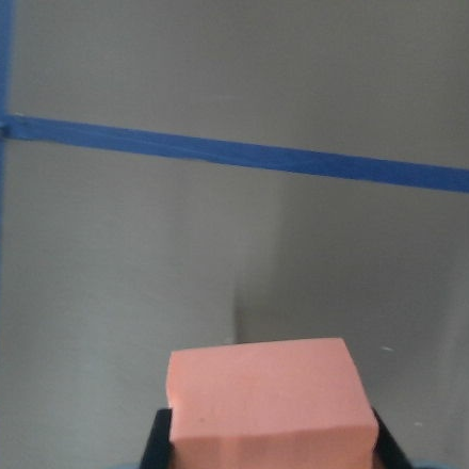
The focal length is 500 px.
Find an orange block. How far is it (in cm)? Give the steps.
Position in the image: (274, 425)
Edge pixels: (172, 425), (376, 425)
Size in pixels = 376 - 172 = 204 px
True size ≈ 5.6 cm
Depth = focal length * true size / size in pixels = 500 * 5.6 / 204 = 13.7 cm
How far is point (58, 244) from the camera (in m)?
0.222
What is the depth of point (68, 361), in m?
0.229
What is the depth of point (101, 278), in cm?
22.4
